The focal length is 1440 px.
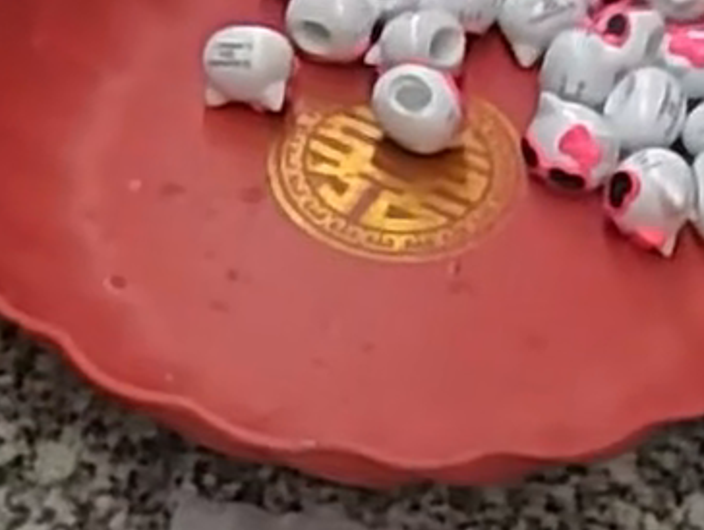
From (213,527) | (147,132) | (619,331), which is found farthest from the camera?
(147,132)

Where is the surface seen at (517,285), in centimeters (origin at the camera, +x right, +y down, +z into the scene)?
(4.3, 0.5, 37.0)

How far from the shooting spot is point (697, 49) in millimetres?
395

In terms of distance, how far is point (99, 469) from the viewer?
13.14 inches

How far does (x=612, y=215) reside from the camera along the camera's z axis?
369 millimetres

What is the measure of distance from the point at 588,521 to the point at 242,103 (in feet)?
0.51

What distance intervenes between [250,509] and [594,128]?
0.455 ft

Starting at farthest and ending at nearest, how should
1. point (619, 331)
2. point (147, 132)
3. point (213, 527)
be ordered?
point (147, 132), point (619, 331), point (213, 527)

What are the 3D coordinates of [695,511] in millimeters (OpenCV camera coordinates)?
(79, 57, 330)

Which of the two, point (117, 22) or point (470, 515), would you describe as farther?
point (117, 22)

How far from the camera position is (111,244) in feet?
1.23

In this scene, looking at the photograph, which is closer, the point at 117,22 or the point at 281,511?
the point at 281,511

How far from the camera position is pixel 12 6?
0.40m

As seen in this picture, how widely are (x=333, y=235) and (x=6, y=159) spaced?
0.09m

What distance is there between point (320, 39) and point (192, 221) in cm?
7.0

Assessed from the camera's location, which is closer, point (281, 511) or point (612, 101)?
point (281, 511)

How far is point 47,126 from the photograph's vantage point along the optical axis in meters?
0.39

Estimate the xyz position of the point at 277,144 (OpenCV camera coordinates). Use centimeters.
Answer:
(-2.1, -3.4, 40.1)

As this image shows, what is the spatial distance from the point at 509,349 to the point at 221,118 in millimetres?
111

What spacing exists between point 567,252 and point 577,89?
0.05m

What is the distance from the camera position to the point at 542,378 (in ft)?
1.16

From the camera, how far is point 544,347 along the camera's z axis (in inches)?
14.02

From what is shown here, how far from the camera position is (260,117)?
0.41 metres
